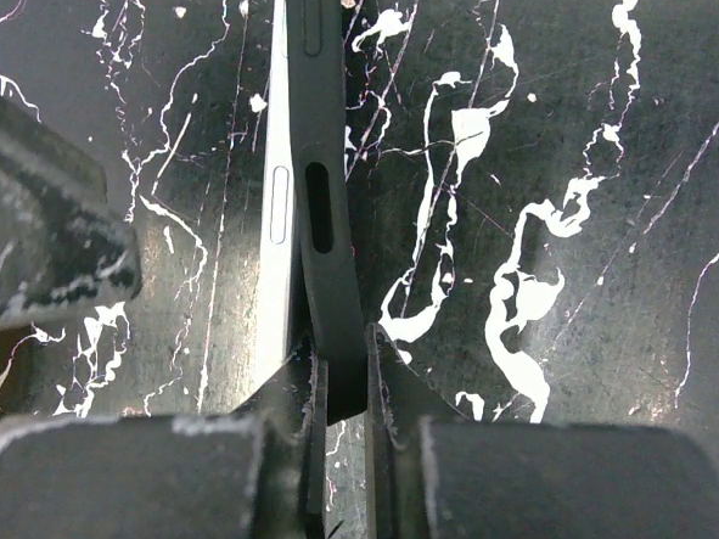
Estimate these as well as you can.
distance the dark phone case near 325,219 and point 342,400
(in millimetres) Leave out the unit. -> 42
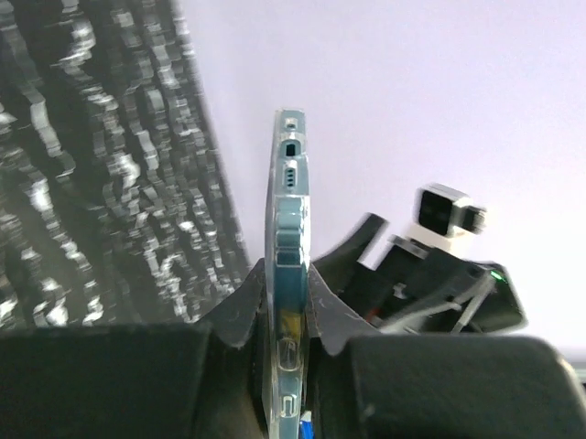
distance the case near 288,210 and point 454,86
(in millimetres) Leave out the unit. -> 643
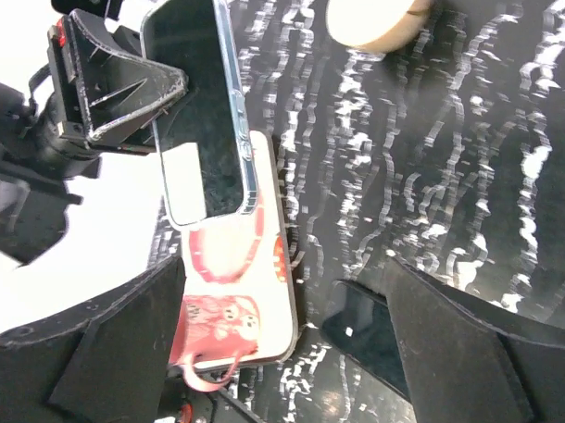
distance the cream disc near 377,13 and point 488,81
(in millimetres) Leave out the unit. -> 135
